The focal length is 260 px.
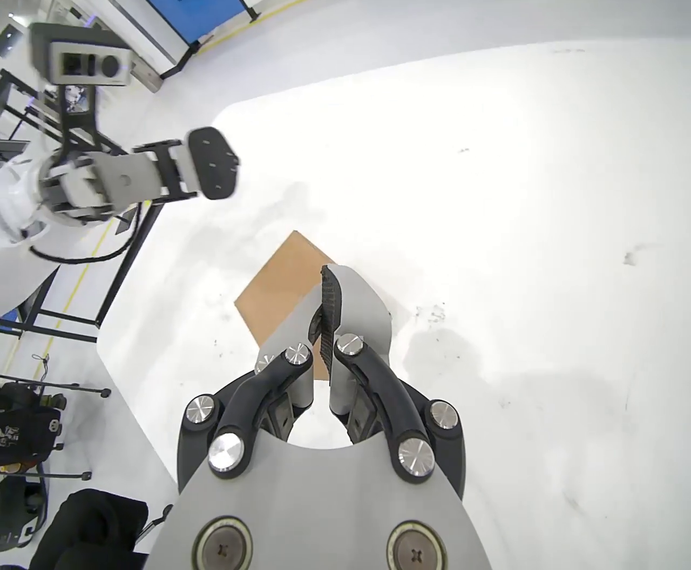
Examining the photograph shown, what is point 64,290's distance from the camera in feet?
8.11

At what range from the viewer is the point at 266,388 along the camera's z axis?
7.1 cm

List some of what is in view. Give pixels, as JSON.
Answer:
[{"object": "carton", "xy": [282, 292]}]

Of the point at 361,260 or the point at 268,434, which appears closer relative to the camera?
the point at 268,434

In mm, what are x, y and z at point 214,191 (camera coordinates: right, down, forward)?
(-109, -72, 229)

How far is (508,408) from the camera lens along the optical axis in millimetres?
161

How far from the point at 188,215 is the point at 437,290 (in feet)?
1.52

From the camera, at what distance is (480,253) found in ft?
0.67

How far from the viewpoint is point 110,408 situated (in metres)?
1.38

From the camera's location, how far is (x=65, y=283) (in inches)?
99.96

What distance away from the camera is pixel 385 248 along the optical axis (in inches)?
9.88

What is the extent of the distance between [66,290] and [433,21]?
12.424ft

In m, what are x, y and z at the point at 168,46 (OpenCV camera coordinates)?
(-2.053, -2.767, 2.948)

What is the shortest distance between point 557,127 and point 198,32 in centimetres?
427.4

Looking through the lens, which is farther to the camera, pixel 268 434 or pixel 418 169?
pixel 418 169

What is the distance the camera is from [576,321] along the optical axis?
15.8cm

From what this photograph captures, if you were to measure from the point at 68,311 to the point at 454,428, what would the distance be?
10.632ft

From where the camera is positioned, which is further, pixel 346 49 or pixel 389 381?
pixel 346 49
